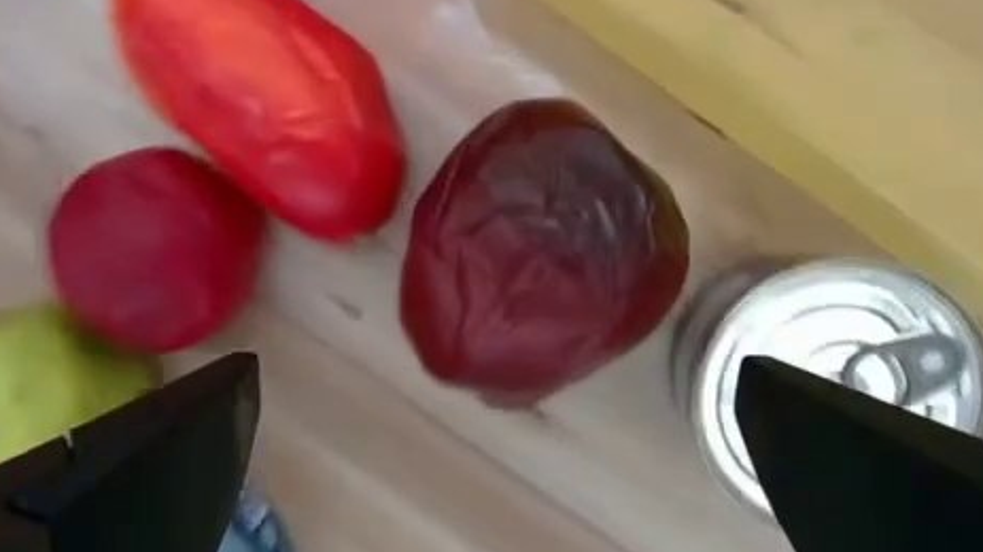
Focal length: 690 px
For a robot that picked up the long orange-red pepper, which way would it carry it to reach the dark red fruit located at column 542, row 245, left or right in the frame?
right
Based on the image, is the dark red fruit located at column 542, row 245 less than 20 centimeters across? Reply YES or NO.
YES.
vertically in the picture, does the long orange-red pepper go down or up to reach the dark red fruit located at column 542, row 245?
down
